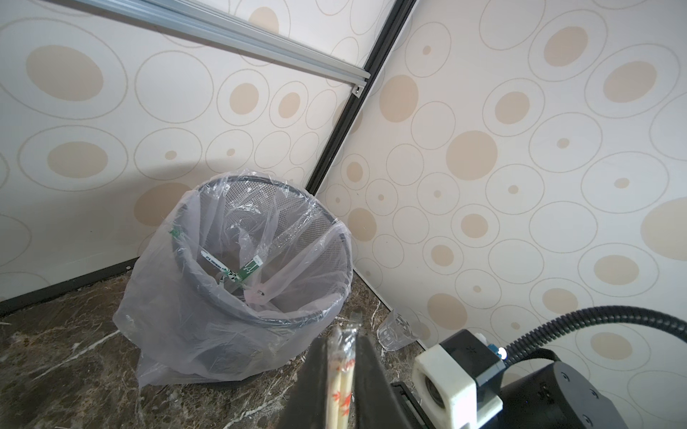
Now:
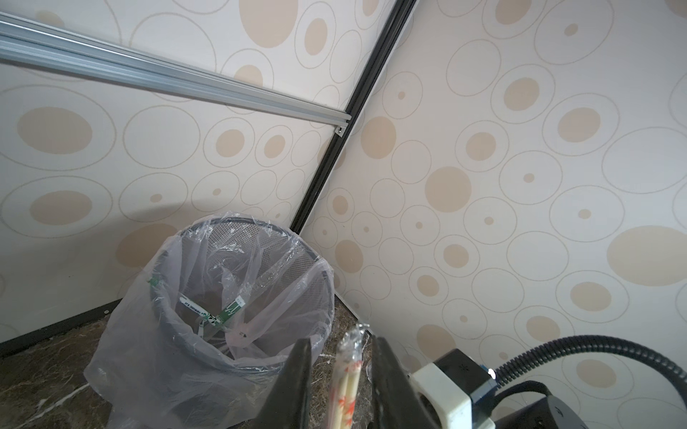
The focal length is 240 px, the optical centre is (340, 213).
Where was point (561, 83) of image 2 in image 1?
[615, 32]
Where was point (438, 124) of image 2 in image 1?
[466, 83]
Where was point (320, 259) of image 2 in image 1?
[338, 221]
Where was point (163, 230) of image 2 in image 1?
[178, 189]
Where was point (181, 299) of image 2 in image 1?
[203, 253]
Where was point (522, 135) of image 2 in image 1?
[561, 95]
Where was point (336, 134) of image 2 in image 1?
[353, 95]
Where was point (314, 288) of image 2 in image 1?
[331, 251]
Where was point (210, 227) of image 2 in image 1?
[227, 185]
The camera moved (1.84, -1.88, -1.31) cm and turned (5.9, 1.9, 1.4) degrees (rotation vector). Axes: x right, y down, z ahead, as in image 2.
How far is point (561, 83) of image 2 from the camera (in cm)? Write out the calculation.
Match in image 1: (615, 32)
Lens distortion: small, but non-square pixels can throw off triangulation
Estimated depth ≈ 45.0 cm
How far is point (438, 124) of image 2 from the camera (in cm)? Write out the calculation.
Match in image 1: (466, 83)
Lens distortion: small, but non-square pixels can throw off triangulation
Estimated depth ≈ 57.5 cm
